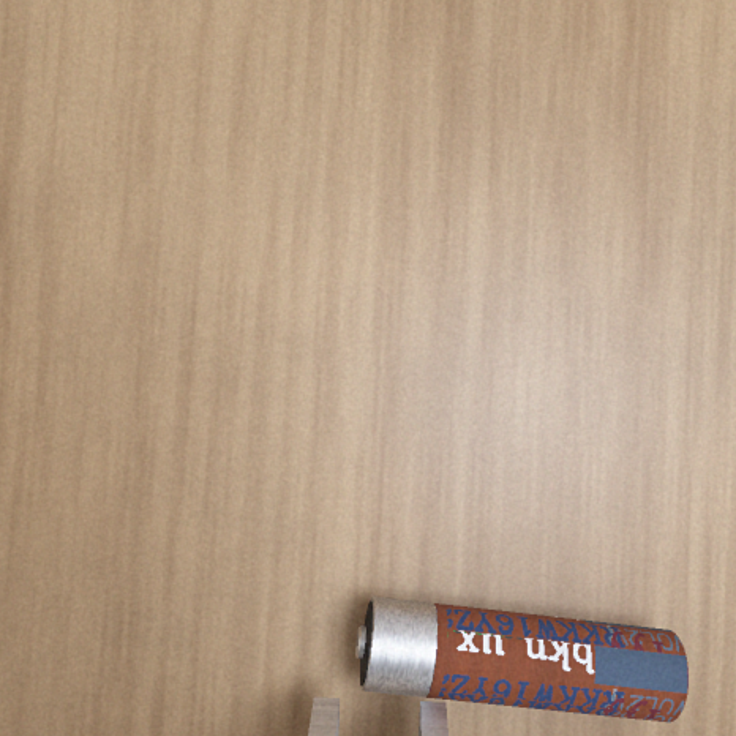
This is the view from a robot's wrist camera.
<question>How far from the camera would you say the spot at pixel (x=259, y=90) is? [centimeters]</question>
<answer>14.0 cm</answer>
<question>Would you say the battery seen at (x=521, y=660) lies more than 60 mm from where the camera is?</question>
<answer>yes</answer>
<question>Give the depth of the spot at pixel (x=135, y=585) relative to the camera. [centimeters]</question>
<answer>13.1 cm</answer>
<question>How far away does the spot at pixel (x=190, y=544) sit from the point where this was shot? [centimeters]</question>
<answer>13.3 cm</answer>
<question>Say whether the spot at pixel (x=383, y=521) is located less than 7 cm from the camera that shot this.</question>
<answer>no</answer>
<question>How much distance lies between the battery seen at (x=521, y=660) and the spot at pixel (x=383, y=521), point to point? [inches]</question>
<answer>1.2 in</answer>
